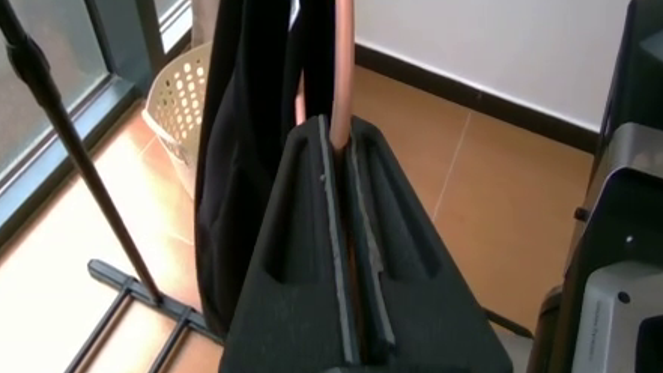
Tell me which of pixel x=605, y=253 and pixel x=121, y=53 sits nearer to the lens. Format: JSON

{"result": "pixel x=605, y=253"}

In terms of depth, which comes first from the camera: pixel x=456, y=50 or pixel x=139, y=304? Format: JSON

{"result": "pixel x=139, y=304"}

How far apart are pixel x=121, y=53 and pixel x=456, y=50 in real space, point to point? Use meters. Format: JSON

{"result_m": 1.02}

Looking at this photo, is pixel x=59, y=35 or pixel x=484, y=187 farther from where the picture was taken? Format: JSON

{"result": "pixel x=484, y=187"}

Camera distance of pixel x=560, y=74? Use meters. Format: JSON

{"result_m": 1.44}

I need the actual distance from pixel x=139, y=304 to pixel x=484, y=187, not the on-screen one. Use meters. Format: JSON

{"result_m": 1.01}

